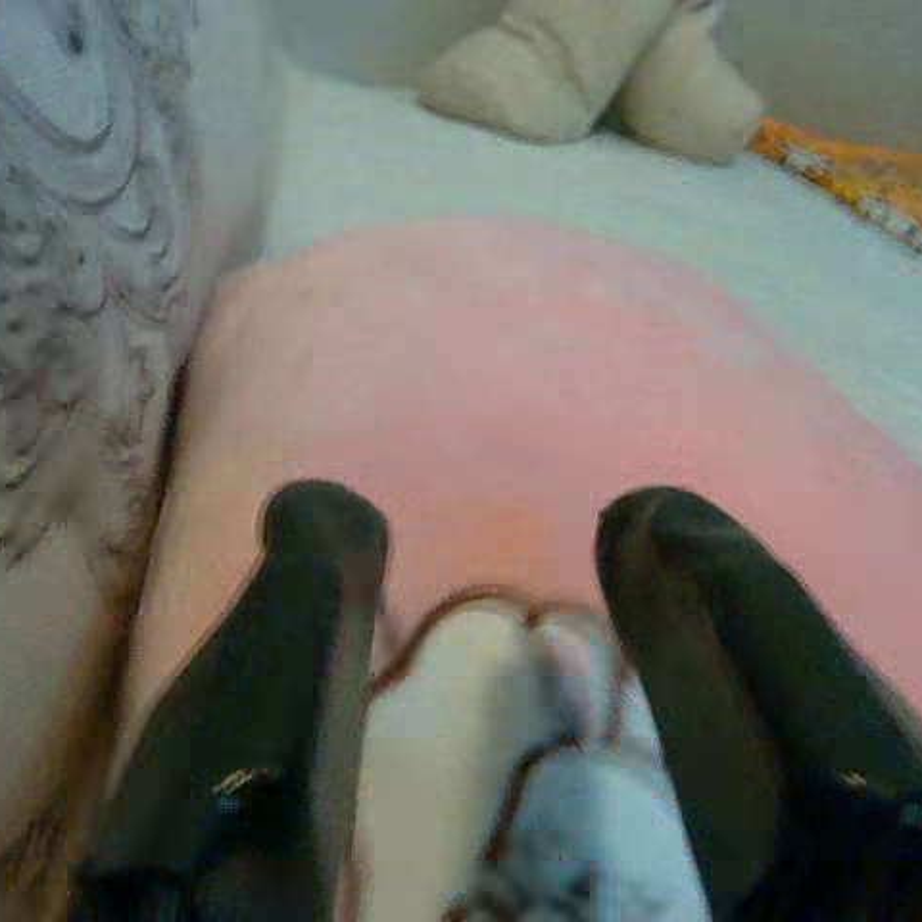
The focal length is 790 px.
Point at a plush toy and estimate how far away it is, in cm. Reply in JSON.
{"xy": [536, 77], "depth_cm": 97.5}
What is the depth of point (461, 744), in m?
0.132
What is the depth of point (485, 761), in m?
0.130
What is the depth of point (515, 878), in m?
0.118
